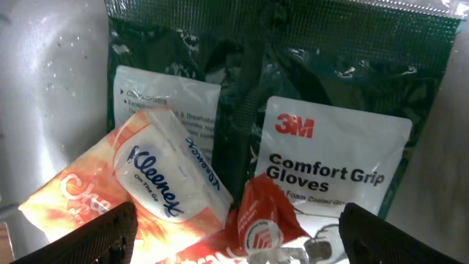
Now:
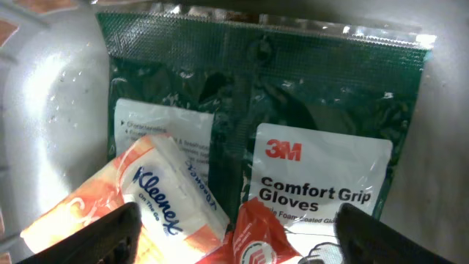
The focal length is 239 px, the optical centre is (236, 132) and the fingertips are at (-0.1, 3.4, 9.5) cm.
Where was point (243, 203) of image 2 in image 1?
[250, 180]
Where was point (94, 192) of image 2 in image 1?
[88, 169]
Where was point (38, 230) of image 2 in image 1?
[35, 205]
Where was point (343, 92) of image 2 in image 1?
[362, 66]
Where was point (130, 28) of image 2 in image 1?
out of view
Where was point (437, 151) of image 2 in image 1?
[458, 134]
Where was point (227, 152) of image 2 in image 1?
[234, 126]
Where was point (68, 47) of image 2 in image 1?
[65, 7]
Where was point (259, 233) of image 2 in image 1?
[266, 212]
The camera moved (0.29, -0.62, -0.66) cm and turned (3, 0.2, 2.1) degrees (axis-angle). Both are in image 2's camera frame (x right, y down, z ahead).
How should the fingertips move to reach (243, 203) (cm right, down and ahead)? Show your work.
Same point in image 1: (250, 180)
Lens distortion: small
With the camera's turn undone = (250, 180) rotated by (-3, -0.2, -2.1) degrees = (251, 193)
Shift in y = 193 - 203 = -10 px
Pixels from centre = 193 - 132 = 61 px
Depth = (focal length · move down - pixels from centre · move ahead) / shift = (239 · (-0.62) - 61 · (-0.66)) / (-10) = (-148.18 - (-40.26)) / (-10) = -107.92 / (-10) = 10.8 cm
Right of the camera = (x - centre x) · depth / focal length = (243 - 236) · 10.8 / 239 = 0.3 cm
Down from the camera = (y - centre y) · depth / focal length = (203 - 132) · 10.8 / 239 = 3.2 cm
Offset = (right, down, depth) - fingertips = (0.3, 3.2, 10.8) - (-0.1, 3.4, 9.5) = (0.4, -0.2, 1.3) cm
If I closed now, would that point be between the fingertips? maybe
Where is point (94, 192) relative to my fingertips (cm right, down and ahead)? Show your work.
Same point in image 1: (88, 169)
Lens distortion: small
With the camera's turn undone = (88, 169) rotated by (-3, -0.2, -2.1) degrees = (87, 188)
Shift in x = 87 - 94 = -7 px, too small to triangulate
Estimated depth ≈ 9.8 cm
Right of the camera = (x - centre x) · depth / focal length = (94 - 236) · 9.8 / 239 = -5.8 cm
Down from the camera = (y - centre y) · depth / focal length = (192 - 132) · 9.8 / 239 = 2.5 cm
Offset = (right, down, depth) - fingertips = (-5.8, 2.5, 9.8) - (-0.1, 3.4, 9.5) = (-5.7, -0.9, 0.3) cm
If I closed now, would that point be between the fingertips? no
